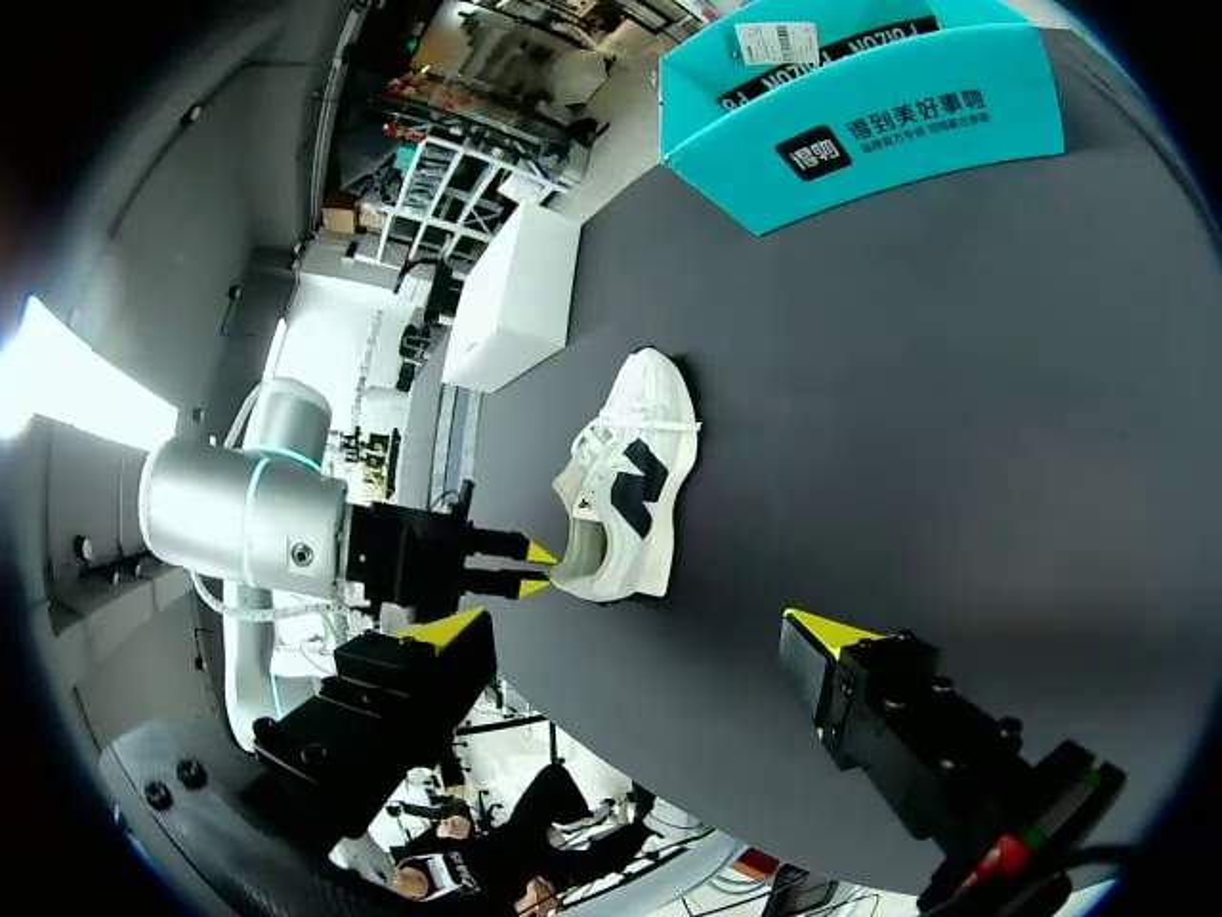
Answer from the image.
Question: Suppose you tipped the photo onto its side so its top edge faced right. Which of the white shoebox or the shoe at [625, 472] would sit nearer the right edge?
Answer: the white shoebox

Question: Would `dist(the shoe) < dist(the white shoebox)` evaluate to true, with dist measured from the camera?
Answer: yes

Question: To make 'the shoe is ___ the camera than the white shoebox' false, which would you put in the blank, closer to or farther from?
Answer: farther from

